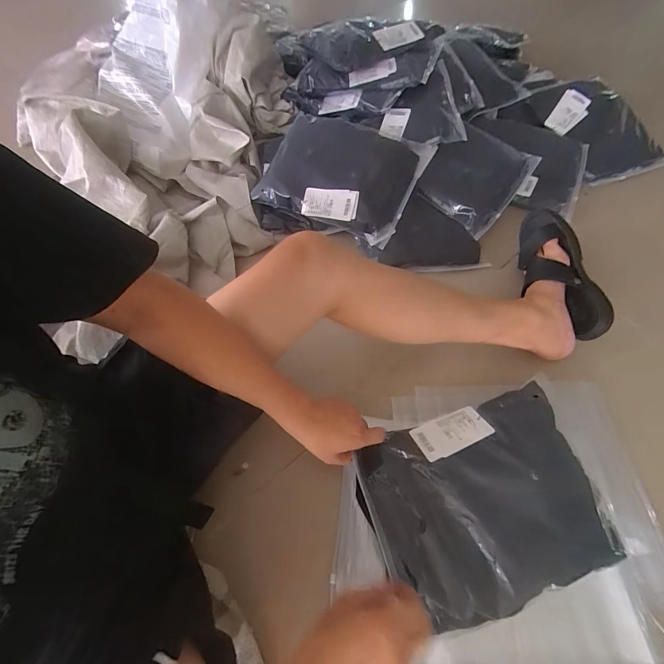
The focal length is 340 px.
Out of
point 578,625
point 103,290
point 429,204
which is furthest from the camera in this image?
point 429,204

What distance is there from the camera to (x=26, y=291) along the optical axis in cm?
30.6

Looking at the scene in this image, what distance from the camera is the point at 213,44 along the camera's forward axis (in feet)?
2.808

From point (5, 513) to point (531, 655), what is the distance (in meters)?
0.625

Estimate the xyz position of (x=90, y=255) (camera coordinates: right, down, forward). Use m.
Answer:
(-0.223, -0.071, 0.314)

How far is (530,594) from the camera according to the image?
444 mm

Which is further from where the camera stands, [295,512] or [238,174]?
[238,174]

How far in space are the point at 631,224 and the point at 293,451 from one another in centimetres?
114.0

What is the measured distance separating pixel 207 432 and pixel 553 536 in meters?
0.510

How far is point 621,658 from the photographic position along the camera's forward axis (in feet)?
1.487

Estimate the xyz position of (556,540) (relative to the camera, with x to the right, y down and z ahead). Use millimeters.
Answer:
(310, 288, 469)

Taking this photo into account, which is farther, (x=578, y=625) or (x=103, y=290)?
(x=578, y=625)

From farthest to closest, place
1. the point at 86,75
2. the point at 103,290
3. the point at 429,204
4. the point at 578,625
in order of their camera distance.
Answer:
the point at 86,75 → the point at 429,204 → the point at 578,625 → the point at 103,290

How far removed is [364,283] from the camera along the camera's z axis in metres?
0.514

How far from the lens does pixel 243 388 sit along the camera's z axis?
46.3 cm

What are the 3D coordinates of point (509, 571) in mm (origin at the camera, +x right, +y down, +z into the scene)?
(238, 320, 453)

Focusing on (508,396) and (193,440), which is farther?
(508,396)

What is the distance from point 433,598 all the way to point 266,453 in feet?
1.036

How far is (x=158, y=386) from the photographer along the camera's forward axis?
47.7 centimetres

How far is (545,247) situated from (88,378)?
819 mm

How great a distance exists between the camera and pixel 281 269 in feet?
1.645

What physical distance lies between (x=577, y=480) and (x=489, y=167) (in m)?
0.703

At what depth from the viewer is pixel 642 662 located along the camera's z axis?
1.475 ft
